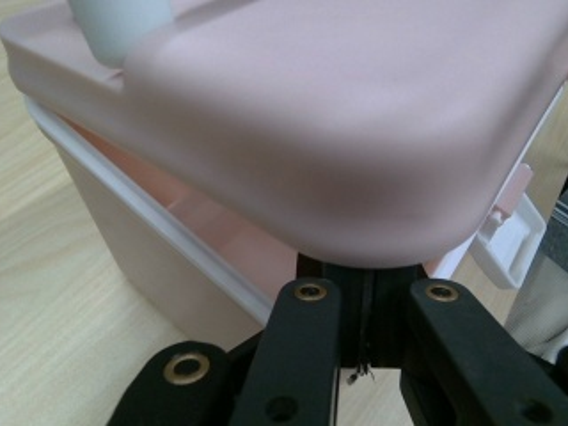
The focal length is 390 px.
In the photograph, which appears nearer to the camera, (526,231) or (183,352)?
(183,352)

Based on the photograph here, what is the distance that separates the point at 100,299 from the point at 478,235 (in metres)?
0.207

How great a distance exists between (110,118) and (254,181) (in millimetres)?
60

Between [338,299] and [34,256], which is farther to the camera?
[34,256]

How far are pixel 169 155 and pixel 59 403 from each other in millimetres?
176

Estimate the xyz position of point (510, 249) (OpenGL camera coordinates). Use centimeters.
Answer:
(9.8, -1.6, -15.8)

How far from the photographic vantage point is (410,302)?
71 millimetres

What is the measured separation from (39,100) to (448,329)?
0.451 ft

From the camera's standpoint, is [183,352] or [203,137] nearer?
[183,352]

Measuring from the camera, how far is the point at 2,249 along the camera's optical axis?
0.243m

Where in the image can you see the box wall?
[123, 240]

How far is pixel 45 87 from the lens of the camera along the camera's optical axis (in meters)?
0.123

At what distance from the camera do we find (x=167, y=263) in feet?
0.470

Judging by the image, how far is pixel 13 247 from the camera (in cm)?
24.4

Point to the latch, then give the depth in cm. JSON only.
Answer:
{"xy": [513, 240], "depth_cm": 16.1}

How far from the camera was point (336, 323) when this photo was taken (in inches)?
2.51

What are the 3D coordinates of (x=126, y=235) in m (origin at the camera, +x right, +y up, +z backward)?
(-0.062, -0.009, -0.158)

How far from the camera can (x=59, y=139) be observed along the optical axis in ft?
0.427

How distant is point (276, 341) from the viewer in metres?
0.061
